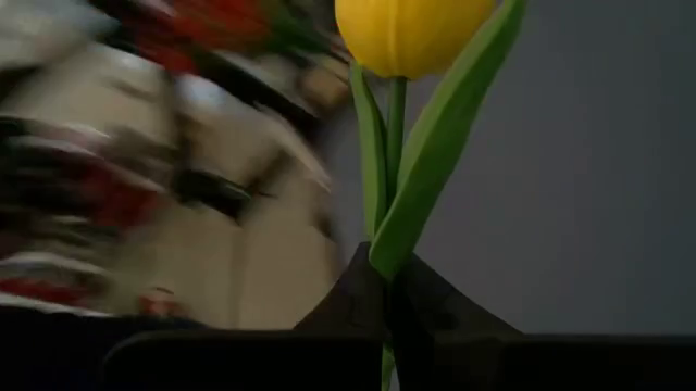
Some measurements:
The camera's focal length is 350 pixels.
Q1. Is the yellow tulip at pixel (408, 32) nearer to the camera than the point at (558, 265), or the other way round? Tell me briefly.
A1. The yellow tulip at pixel (408, 32) is closer to the camera.

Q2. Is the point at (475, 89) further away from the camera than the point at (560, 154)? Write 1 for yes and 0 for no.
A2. 0

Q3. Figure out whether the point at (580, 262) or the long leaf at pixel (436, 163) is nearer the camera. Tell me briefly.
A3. It looks like the long leaf at pixel (436, 163) is nearer.

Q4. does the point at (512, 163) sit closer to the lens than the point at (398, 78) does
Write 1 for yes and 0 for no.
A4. 0

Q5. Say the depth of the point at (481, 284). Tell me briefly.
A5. It's 29.0 cm away.

